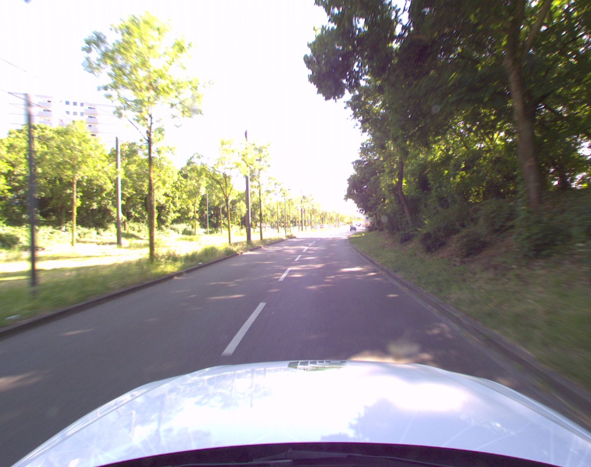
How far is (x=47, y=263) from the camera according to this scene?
1539cm

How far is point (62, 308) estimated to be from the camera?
6574mm

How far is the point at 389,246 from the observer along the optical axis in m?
19.1

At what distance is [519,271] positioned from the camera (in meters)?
6.86

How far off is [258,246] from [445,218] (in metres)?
14.6

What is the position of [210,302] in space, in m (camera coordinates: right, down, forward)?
(-1.70, 1.39, 7.50)

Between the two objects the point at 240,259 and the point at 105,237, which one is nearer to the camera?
the point at 240,259

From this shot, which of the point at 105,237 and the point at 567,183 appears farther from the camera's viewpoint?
the point at 105,237

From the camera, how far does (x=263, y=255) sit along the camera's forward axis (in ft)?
63.7

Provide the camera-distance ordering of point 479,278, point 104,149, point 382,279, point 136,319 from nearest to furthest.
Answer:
point 136,319
point 479,278
point 382,279
point 104,149

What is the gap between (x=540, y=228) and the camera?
23.9ft

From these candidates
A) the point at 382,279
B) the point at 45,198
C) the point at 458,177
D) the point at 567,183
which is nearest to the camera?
the point at 382,279

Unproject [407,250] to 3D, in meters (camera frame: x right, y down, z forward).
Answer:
(4.89, 0.72, 15.28)

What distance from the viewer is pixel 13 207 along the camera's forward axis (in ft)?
118

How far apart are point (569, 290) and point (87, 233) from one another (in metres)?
44.0

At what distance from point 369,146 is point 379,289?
12.0m

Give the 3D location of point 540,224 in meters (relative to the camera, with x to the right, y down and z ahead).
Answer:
(5.12, -0.17, 7.19)

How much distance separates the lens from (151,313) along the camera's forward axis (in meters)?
6.58

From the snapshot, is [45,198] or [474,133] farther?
[45,198]

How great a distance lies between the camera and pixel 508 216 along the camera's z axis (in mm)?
9624

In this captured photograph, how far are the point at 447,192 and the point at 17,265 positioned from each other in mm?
20672

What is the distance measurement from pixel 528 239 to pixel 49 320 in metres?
9.01

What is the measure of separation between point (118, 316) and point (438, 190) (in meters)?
18.3
